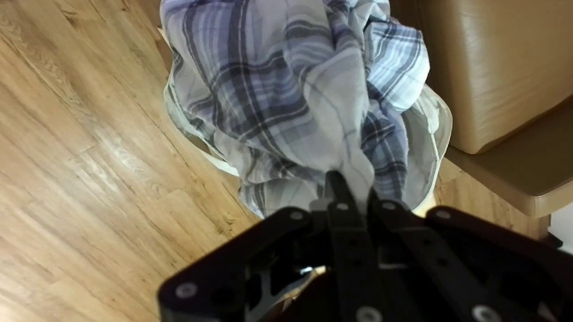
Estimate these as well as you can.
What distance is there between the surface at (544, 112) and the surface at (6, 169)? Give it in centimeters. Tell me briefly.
Roughly 187.0 centimeters in a straight line.
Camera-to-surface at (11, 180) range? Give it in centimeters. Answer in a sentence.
It's roughly 122.5 centimeters from the lens.
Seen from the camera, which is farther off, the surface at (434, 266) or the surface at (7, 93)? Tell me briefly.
Looks like the surface at (7, 93).
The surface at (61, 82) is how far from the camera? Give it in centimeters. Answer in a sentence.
The depth is 111.1 centimeters.
